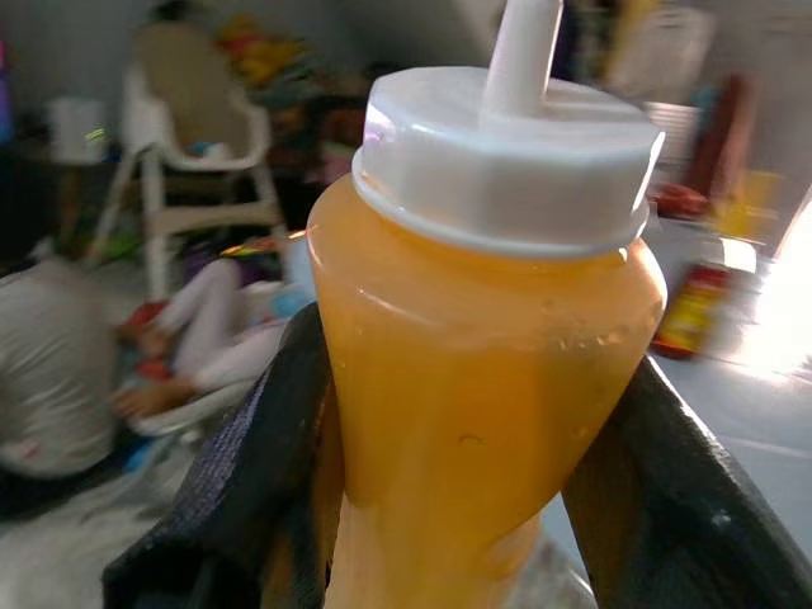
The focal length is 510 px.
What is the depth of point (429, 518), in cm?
7.0
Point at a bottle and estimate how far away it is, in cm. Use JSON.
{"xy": [491, 288], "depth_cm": 5.5}
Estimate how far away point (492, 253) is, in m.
0.055
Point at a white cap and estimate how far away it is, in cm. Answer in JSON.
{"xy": [495, 193], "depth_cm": 5.3}
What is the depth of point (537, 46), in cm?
5.6
